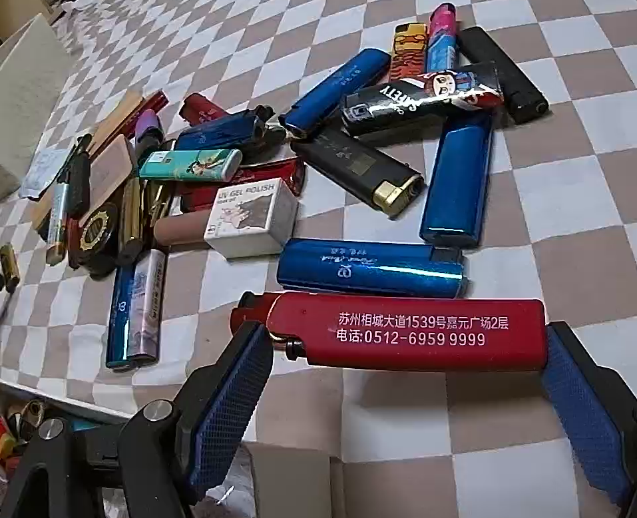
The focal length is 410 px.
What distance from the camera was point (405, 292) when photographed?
0.154 meters

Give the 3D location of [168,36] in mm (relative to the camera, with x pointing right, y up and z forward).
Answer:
(-187, 246, 406)

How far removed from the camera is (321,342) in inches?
4.40

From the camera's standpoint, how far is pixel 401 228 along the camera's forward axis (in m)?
0.174

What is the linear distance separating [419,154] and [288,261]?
8.0 centimetres

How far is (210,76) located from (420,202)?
22.9 cm

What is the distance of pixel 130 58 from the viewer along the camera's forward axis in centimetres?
43.4

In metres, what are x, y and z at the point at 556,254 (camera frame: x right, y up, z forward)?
(0.090, 0.000, 0.138)

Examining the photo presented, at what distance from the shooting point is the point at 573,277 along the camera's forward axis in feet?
0.428

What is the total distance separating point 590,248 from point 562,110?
7.8cm

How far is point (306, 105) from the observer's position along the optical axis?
0.692ft

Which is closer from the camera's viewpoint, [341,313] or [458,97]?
[341,313]

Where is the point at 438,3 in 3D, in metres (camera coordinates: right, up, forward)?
(0.078, 0.180, 0.240)

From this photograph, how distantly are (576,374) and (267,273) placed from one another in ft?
0.468

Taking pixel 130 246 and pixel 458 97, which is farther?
pixel 130 246

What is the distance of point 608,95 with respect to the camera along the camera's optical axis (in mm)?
155

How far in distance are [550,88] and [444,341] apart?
153 millimetres

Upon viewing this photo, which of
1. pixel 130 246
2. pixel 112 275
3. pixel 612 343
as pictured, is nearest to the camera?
pixel 612 343

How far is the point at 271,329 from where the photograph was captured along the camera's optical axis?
0.384ft

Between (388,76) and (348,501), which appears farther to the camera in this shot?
(388,76)

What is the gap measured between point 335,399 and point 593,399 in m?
0.099

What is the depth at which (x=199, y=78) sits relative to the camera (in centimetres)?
31.7

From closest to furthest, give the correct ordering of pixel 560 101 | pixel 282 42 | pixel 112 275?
1. pixel 560 101
2. pixel 112 275
3. pixel 282 42
